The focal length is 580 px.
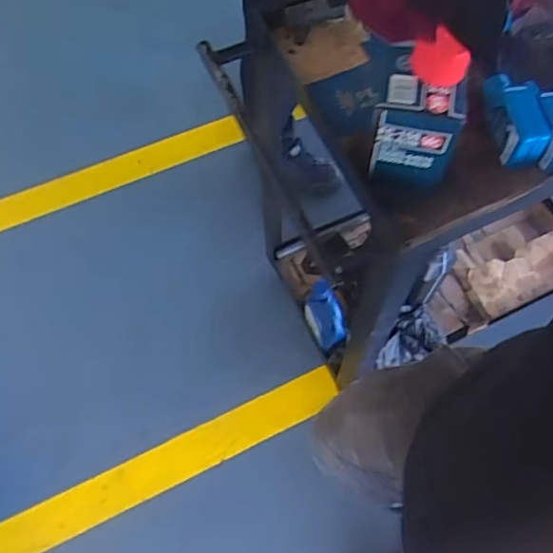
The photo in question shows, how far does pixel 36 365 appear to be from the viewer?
168.5cm

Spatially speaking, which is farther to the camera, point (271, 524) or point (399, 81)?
point (271, 524)

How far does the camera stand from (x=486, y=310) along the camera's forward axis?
146.1 centimetres

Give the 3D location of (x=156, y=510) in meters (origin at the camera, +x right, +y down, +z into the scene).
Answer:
(-0.289, 0.567, 1.419)

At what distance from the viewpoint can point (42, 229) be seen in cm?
165.3

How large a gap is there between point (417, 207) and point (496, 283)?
809mm

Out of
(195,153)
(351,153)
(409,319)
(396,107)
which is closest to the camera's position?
(396,107)

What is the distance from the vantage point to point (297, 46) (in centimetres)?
88.0

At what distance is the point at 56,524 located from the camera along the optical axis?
4.449 ft

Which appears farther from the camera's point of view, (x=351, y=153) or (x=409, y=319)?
(x=409, y=319)

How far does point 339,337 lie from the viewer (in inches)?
53.32

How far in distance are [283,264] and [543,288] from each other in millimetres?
687

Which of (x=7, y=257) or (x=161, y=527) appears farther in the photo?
(x=7, y=257)

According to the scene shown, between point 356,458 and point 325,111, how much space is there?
0.500 metres

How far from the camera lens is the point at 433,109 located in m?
0.651

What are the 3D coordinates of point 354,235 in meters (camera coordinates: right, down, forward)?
(0.213, -0.112, 1.555)

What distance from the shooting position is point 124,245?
168.6 centimetres

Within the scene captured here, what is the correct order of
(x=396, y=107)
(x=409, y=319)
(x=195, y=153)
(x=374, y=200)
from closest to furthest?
(x=396, y=107), (x=374, y=200), (x=409, y=319), (x=195, y=153)

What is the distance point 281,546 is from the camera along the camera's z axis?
1532 millimetres

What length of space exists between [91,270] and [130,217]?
0.186 meters

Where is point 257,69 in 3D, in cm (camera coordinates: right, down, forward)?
(-2.7, -31.5, 89.3)

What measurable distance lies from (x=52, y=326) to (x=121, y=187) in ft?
1.434

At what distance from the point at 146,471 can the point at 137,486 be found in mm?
39
